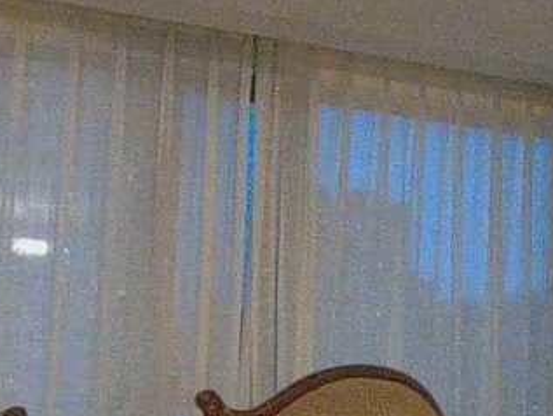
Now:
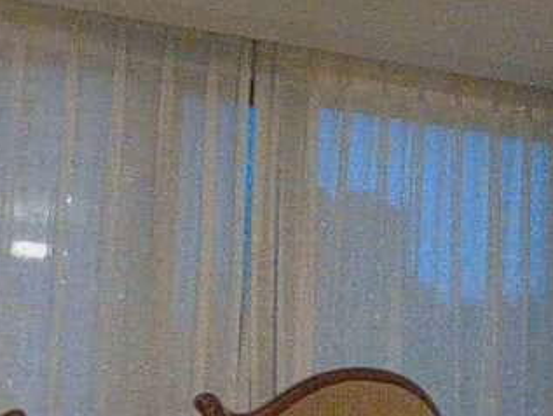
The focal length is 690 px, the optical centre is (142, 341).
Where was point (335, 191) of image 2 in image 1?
[336, 188]
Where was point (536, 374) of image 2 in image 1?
[537, 372]
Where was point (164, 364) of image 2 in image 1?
[165, 361]
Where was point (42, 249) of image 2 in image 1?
[43, 246]
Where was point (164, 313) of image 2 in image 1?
[165, 310]
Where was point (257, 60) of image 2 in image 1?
[258, 57]
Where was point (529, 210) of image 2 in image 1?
[530, 207]
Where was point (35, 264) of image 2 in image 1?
[36, 261]
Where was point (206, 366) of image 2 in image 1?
[207, 363]
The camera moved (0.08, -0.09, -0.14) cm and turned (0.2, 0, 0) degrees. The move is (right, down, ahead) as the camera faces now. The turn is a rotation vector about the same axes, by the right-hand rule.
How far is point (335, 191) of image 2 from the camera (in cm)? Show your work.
In image 1: (336, 188)
Lens distortion: small
Without the rotation = (336, 188) rotated by (-0.2, 0, 0) degrees = (336, 191)
Parallax in x = 336 - 335 = 1 px, too small to triangulate
Depth by eye: about 287.6 cm
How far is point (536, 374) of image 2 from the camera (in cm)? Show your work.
In image 1: (537, 372)
Lens distortion: small
Without the rotation = (537, 372) rotated by (-0.2, 0, 0) degrees = (537, 374)
Parallax in x = 537 - 536 = 1 px, too small to triangulate
Depth by eye: about 297.8 cm
